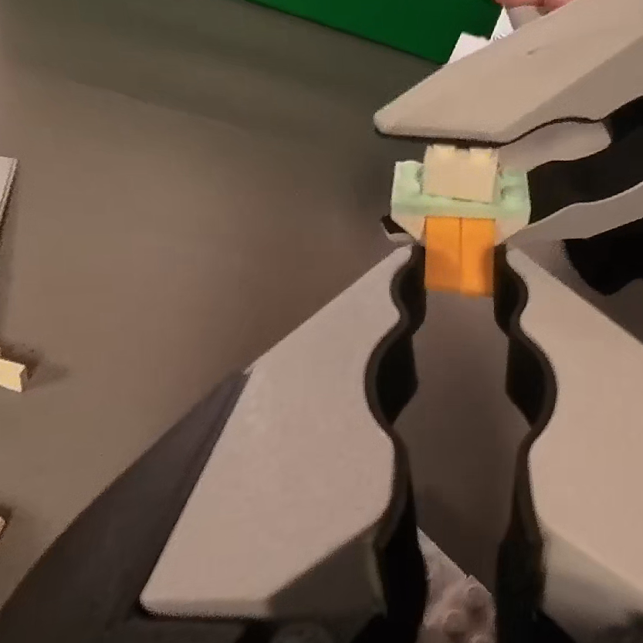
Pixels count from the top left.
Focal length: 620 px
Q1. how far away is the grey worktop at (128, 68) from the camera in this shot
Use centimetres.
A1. 31.0 cm

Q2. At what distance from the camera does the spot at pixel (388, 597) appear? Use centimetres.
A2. 7.3 cm

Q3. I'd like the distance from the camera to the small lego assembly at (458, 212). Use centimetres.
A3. 13.9 cm

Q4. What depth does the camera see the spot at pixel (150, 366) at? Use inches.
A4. 8.0 in

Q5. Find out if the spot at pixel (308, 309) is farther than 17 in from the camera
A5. no

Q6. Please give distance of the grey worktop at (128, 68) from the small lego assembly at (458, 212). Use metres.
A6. 0.224 m

